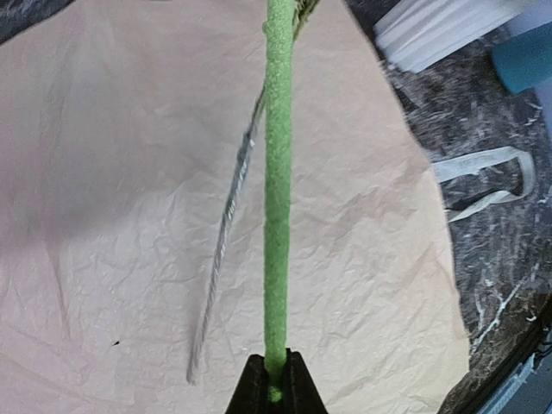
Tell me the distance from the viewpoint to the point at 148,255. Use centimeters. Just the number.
19.9

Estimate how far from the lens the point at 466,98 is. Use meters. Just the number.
0.344

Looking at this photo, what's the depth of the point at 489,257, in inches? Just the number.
13.1

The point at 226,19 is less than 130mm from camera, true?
No

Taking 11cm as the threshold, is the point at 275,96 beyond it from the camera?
No

